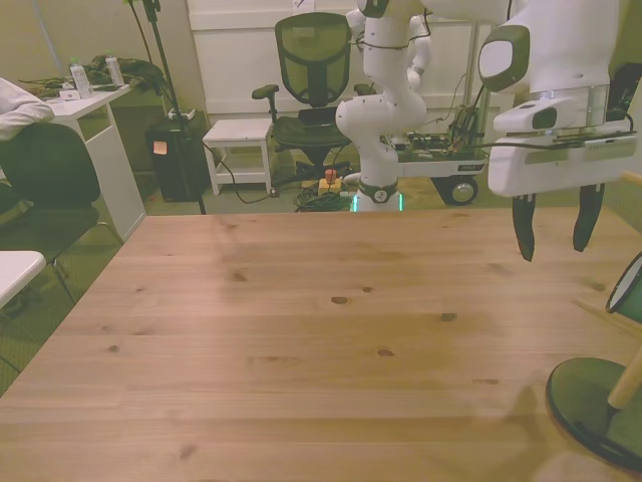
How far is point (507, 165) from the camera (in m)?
0.496
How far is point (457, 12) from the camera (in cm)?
68.1
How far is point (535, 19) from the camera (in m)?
0.494
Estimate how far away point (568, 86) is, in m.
0.472
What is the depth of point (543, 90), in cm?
49.4
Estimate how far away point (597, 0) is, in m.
0.442
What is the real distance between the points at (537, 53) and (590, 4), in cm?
6.8
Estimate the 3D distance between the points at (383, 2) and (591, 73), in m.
0.472
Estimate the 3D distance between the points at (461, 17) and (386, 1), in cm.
17.5
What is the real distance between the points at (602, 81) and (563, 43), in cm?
6.5
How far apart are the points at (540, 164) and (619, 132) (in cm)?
11.9
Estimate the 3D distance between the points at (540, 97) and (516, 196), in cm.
12.6
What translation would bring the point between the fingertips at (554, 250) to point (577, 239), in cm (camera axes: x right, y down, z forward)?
3.7, -1.6, 0.6
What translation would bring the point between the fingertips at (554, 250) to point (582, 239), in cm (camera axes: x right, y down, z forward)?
3.9, -1.6, -0.3
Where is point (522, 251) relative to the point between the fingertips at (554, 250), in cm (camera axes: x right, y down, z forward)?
-4.8, 0.1, -0.4
